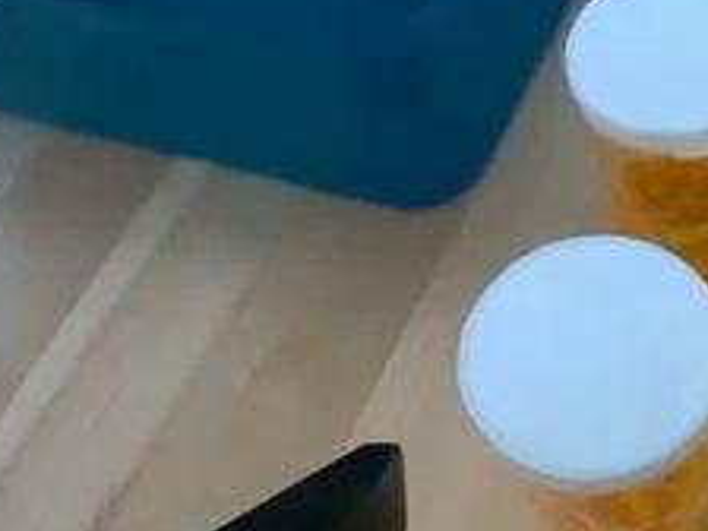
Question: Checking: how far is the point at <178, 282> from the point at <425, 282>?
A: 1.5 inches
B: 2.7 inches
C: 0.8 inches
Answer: B

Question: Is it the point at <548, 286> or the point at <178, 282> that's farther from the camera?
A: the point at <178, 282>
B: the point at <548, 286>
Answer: A

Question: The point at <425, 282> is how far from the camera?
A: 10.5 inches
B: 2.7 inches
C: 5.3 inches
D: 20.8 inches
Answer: A

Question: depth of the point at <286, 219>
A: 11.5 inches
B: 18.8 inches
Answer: A

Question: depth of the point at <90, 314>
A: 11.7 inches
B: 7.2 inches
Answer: A

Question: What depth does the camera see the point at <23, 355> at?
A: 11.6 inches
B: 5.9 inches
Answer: A

